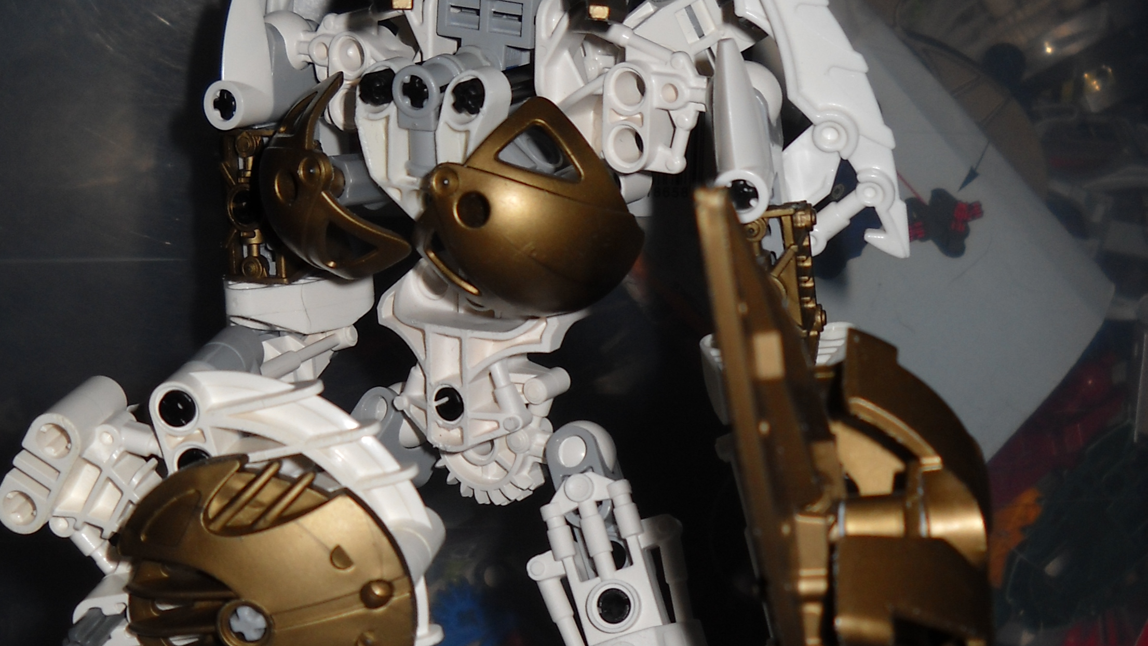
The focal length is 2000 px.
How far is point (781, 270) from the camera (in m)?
0.296
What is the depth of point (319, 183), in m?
0.276
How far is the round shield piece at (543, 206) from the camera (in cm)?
27.2
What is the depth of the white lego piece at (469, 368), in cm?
29.4
